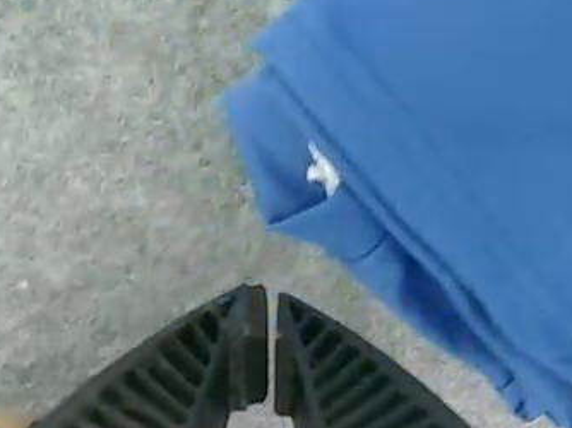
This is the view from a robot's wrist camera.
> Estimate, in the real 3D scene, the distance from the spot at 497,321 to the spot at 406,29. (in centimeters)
approximately 7.4 centimeters
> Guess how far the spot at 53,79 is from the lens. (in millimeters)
approximately 238 millimeters
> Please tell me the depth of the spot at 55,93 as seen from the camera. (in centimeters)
approximately 23.9 centimeters
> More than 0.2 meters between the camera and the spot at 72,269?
yep
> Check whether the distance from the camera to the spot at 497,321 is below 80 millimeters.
nope
